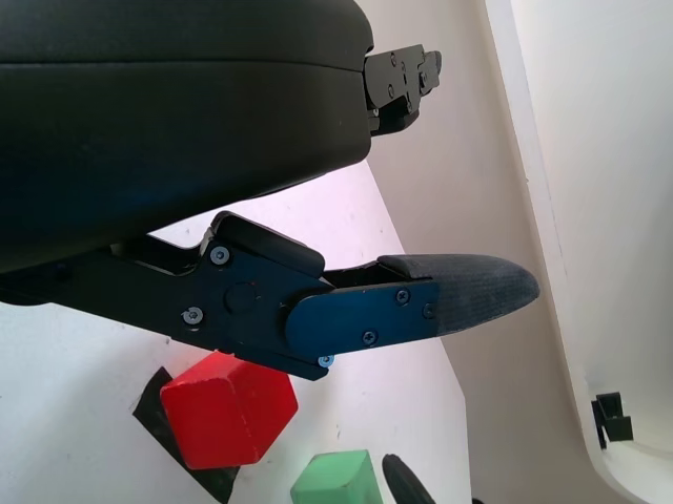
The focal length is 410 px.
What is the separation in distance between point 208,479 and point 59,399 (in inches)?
2.72

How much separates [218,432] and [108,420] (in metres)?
0.037

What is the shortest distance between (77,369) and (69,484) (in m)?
0.033

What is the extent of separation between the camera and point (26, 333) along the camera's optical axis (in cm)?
12.3

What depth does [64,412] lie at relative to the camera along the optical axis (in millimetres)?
127

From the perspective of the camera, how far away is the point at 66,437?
125mm

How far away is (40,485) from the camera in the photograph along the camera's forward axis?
117 mm

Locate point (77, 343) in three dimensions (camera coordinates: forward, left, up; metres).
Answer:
(0.134, 0.085, -0.031)

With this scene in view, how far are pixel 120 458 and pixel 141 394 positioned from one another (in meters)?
0.021

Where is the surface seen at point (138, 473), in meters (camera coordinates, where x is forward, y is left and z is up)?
(0.141, 0.068, -0.077)

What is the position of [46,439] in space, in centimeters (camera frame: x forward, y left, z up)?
(12.1, 8.5, -5.6)

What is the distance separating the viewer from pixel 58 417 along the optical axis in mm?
125

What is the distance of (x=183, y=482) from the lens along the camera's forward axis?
0.507ft

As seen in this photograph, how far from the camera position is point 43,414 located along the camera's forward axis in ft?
0.399

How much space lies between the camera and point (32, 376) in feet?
0.398

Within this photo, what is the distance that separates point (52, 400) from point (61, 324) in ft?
0.075

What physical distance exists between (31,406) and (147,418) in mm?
39

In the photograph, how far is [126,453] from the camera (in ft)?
0.457
